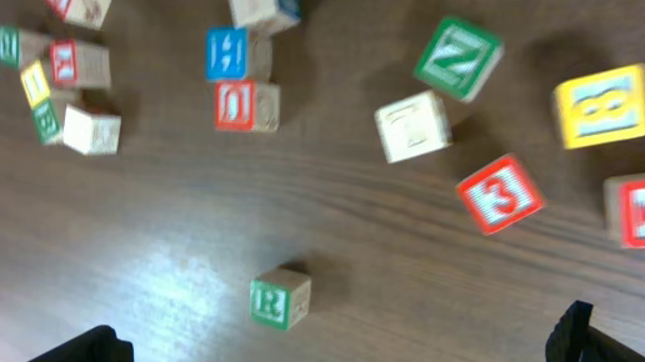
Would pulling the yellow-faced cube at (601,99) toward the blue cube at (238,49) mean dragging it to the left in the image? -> yes
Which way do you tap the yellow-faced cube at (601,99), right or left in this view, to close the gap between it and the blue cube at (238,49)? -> left
